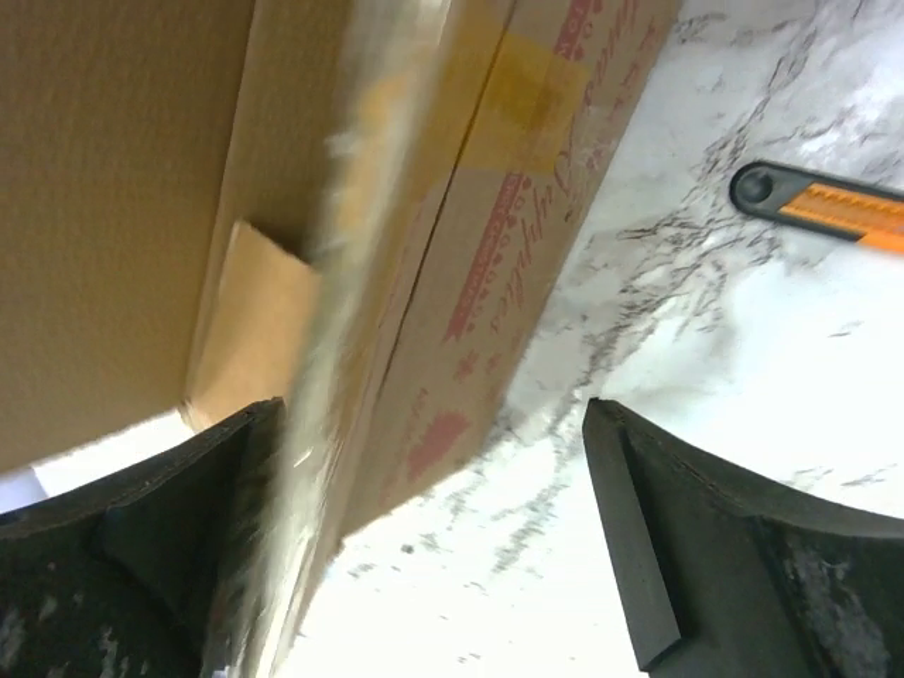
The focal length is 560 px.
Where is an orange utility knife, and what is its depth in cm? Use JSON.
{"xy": [793, 197], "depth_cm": 24.3}
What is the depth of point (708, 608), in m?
0.080
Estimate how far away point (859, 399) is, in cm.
25.6
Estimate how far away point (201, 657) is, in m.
0.101
